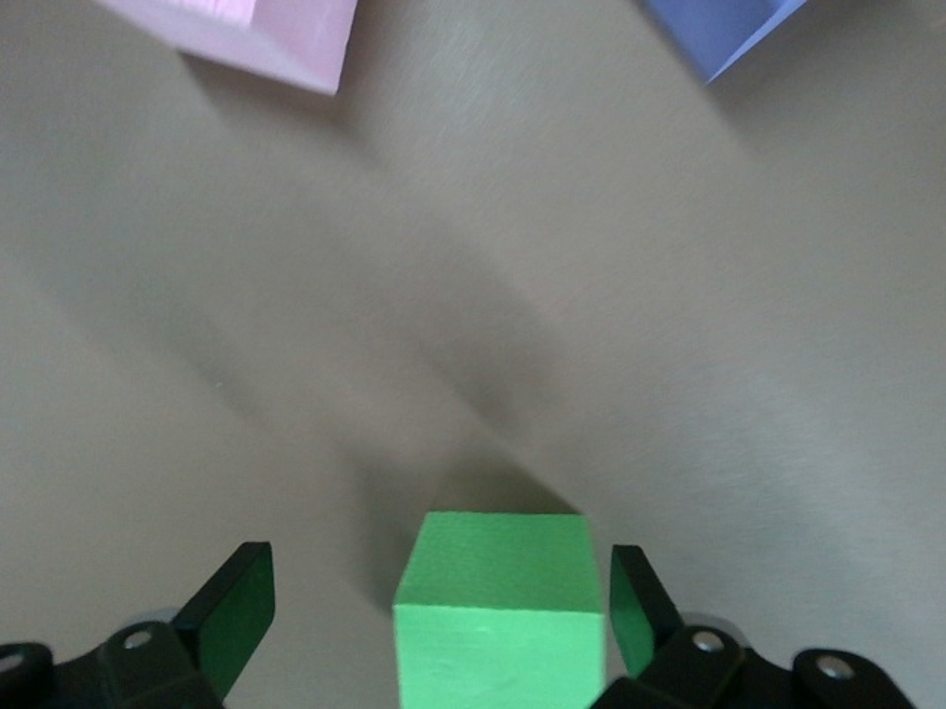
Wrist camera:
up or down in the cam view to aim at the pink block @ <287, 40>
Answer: up
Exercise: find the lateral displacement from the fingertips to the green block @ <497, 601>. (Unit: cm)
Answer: right 1.6
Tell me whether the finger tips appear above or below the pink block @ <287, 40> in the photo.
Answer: below
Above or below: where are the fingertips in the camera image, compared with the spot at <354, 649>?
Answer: above
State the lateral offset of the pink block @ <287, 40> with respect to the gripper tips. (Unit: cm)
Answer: left 4.1
